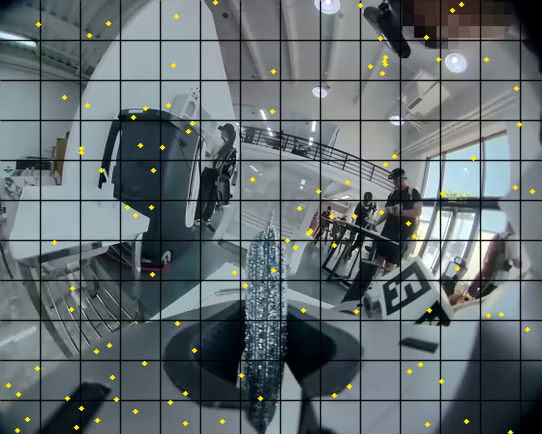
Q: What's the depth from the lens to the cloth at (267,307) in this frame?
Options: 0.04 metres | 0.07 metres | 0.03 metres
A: 0.07 metres
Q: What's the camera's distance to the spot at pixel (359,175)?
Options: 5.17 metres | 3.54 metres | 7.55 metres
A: 5.17 metres
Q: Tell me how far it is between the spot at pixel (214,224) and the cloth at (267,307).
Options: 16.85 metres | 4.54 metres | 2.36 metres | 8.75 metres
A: 2.36 metres
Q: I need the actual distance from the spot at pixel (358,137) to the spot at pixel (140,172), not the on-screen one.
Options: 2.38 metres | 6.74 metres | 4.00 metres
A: 6.74 metres
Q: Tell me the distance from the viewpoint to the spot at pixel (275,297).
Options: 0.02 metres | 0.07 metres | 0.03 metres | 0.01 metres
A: 0.07 metres
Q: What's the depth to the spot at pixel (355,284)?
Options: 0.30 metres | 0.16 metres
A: 0.30 metres
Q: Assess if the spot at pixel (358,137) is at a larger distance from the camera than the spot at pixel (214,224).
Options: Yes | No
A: Yes
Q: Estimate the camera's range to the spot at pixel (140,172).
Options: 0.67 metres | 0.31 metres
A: 0.67 metres
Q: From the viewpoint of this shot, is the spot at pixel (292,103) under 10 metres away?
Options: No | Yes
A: Yes
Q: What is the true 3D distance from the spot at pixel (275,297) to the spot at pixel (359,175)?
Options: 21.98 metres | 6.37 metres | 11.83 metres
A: 6.37 metres
